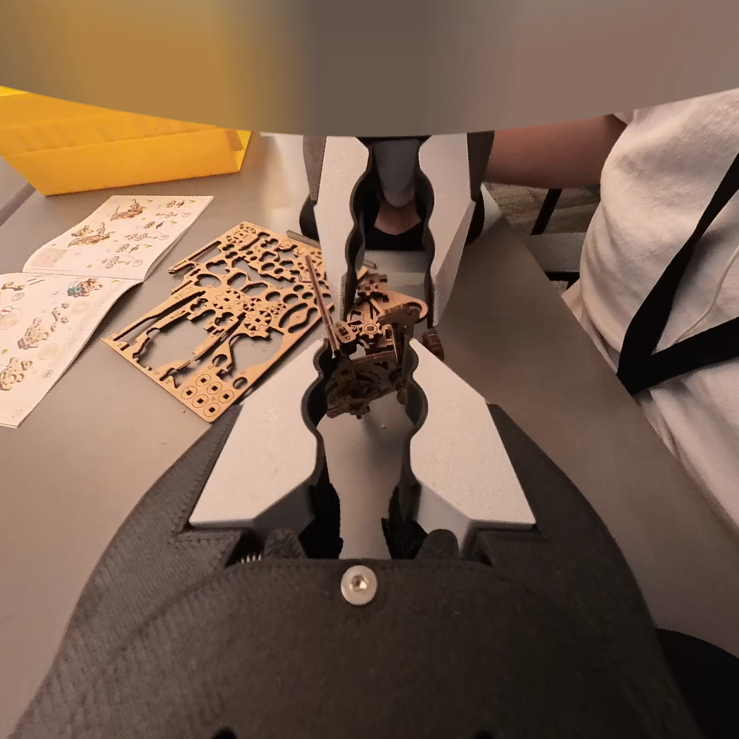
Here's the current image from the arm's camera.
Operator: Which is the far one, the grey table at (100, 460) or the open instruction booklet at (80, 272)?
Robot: open instruction booklet
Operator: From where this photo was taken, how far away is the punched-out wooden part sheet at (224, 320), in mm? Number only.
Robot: 260
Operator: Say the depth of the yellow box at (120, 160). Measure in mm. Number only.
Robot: 383
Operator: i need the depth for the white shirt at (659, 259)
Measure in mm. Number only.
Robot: 164
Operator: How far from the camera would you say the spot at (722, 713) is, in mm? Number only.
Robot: 109
